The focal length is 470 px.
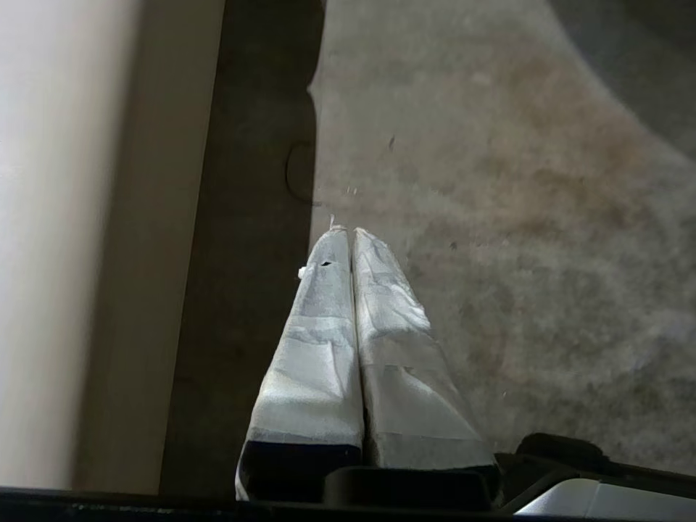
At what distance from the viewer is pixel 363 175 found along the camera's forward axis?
66.8 centimetres

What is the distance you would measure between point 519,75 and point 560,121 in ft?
0.30

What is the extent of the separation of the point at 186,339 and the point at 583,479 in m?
0.45

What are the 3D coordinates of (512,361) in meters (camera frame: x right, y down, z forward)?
(0.221, 0.136, 0.656)

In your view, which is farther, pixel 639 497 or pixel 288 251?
pixel 288 251

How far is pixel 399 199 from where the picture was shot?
2.199ft

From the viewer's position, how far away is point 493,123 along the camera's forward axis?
0.71m

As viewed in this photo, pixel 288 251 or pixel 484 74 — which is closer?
pixel 288 251

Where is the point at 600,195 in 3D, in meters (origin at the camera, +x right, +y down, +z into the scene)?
(0.362, -0.094, 0.714)

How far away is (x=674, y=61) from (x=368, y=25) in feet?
1.55

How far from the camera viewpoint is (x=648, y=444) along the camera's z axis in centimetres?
66.3

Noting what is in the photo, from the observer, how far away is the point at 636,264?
0.70m

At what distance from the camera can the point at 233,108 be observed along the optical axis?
0.66 m

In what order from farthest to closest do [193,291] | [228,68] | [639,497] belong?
[228,68] > [193,291] > [639,497]

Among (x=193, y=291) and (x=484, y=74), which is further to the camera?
(x=484, y=74)

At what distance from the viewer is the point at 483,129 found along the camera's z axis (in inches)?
27.79

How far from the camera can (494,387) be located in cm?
64.6

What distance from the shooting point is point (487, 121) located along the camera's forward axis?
709mm

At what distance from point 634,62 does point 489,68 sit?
22.9cm

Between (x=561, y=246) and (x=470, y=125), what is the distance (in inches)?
8.46

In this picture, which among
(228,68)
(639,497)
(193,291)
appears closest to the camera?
(639,497)

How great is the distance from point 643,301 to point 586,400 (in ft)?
0.54

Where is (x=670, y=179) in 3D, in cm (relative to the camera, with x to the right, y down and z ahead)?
(47.1, -11.9, 73.4)
